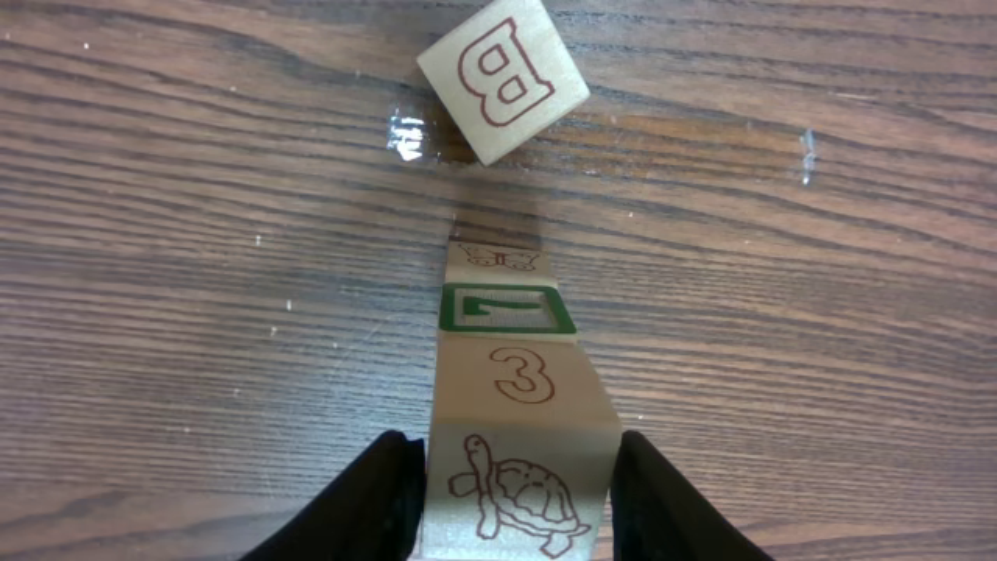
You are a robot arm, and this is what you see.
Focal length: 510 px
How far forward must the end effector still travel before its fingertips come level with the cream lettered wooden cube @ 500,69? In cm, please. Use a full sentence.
Ignoring sideways offset, the cream lettered wooden cube @ 500,69 is ahead of the fingertips along the gripper's axis by 5.3cm.
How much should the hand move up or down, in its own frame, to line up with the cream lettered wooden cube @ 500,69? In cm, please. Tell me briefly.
Go 6.5cm up.
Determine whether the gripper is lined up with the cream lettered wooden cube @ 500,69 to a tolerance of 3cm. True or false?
false
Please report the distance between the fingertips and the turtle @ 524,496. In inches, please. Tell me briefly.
The distance from the fingertips to the turtle @ 524,496 is 0.6in.
